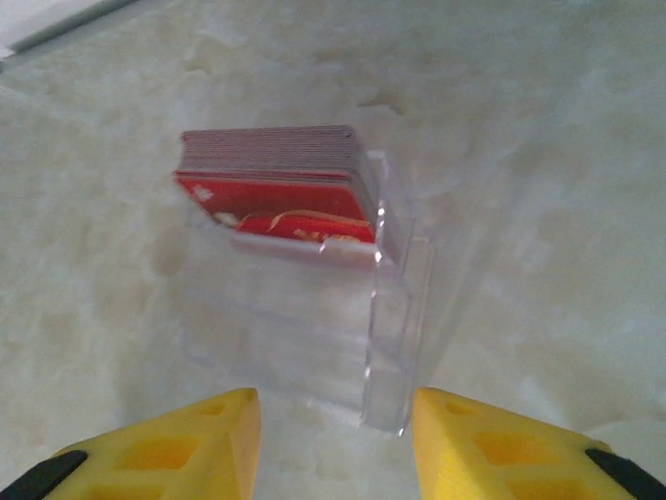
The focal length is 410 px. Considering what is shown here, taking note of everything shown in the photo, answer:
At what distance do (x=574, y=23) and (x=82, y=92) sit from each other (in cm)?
39.5

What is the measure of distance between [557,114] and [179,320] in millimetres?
247

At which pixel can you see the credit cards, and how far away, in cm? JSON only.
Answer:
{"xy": [273, 182], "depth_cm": 14.3}

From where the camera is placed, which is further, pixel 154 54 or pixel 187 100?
pixel 154 54

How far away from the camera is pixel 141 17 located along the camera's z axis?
344mm

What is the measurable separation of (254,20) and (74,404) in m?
0.321

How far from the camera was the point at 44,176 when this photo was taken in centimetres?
39.2

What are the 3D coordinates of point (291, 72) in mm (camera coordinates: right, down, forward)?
(-26, -112, 252)

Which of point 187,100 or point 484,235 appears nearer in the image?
point 484,235

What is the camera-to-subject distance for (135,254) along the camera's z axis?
12.09 inches

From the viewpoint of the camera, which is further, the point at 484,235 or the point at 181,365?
the point at 181,365

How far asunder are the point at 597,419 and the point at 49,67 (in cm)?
53.5

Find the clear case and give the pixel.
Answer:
[390,314]

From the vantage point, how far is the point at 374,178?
140mm

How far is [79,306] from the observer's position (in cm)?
33.6

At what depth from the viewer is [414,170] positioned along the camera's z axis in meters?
0.205

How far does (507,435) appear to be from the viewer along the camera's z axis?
0.232 ft

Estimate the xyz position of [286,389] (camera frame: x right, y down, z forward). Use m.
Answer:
(-0.026, 0.075, 0.227)

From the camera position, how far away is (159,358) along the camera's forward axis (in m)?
0.281
